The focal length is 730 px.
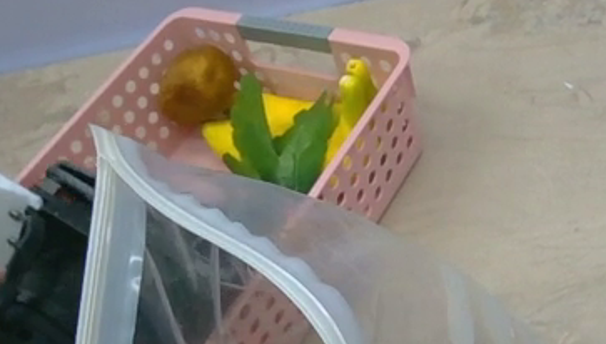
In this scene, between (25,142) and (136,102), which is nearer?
(136,102)

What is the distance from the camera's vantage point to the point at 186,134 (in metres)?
0.558

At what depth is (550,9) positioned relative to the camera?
549 mm

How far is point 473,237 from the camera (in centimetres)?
43.6

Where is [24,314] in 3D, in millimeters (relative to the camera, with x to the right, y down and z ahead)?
(-110, 57, 293)

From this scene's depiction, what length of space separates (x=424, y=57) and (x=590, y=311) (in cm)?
25.1

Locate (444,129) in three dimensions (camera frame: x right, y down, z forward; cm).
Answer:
(10.0, -2.9, 50.3)

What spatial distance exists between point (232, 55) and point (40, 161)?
149mm

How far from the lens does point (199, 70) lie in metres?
0.512

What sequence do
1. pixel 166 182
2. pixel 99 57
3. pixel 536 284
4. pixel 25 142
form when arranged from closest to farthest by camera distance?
pixel 166 182 < pixel 536 284 < pixel 25 142 < pixel 99 57

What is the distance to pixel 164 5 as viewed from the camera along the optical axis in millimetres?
701

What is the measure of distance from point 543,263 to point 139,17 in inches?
18.36

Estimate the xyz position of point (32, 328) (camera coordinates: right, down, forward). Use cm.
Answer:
(-10.5, 6.1, 28.8)

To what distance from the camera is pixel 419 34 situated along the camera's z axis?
579mm

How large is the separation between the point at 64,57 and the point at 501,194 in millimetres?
482

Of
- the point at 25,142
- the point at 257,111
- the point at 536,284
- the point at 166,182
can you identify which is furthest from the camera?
the point at 25,142

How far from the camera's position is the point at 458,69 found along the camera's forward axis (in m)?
0.539

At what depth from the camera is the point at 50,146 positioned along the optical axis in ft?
1.623

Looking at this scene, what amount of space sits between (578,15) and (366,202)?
23.3 cm

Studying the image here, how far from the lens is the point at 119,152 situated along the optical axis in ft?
0.555

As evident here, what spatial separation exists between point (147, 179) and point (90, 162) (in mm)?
367

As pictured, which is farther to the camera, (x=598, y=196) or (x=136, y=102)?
(x=136, y=102)

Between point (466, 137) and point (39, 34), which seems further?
point (39, 34)
